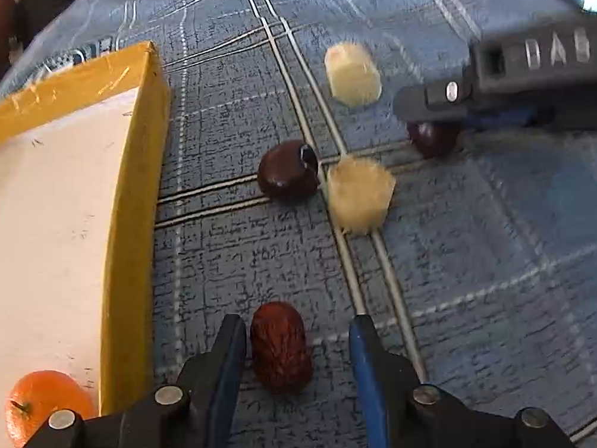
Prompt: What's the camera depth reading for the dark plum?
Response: about 15.6 centimetres

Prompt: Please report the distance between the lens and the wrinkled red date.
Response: about 11.2 centimetres

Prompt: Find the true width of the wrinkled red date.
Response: about 2.0 centimetres

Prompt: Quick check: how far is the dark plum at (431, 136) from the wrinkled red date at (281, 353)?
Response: about 11.5 centimetres

